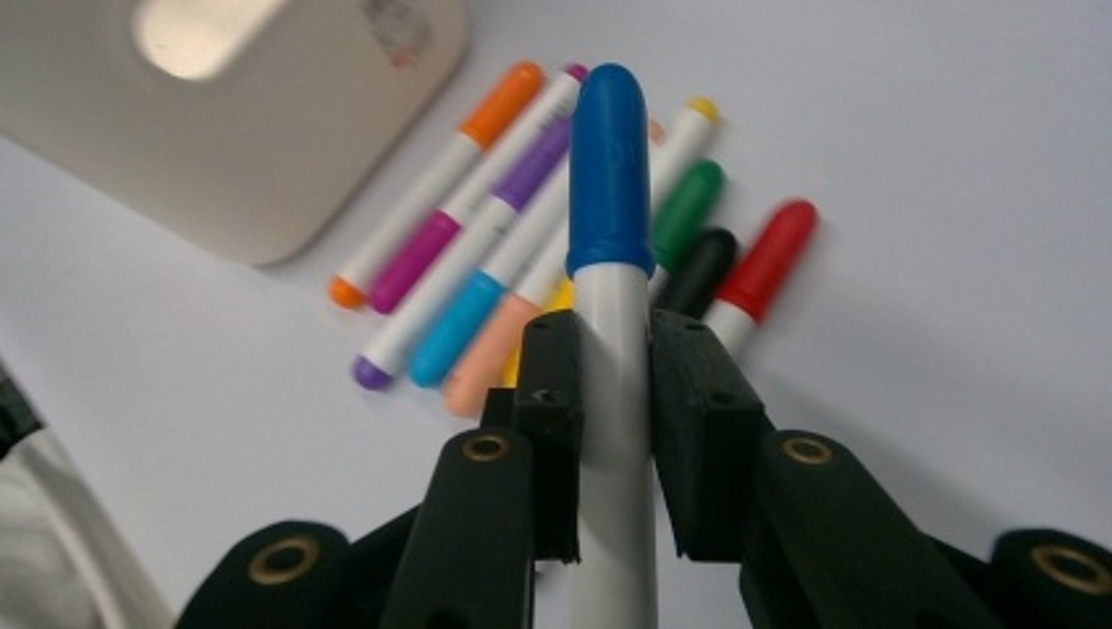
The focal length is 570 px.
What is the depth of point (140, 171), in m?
0.190
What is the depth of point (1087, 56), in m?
0.205
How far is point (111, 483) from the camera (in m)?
0.242
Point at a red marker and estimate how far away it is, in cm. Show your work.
Location: (746, 292)
Edges: (744, 258), (779, 284)
Apparent size = √((779 − 744)² + (284 − 258)²) = 44 px
True size ≈ 1.5 cm
Depth = focal length × true size / apparent size = 570 × 1.5 / 44 = 19.4 cm
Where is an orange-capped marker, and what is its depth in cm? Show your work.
Location: (515, 90)
Edges: (337, 303), (536, 63)
Apparent size = √((536 − 337)² + (303 − 63)²) = 312 px
True size ≈ 13.6 cm
Depth = focal length × true size / apparent size = 570 × 13.6 / 312 = 24.8 cm
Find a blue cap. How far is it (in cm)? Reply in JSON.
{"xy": [599, 208], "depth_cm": 10.6}
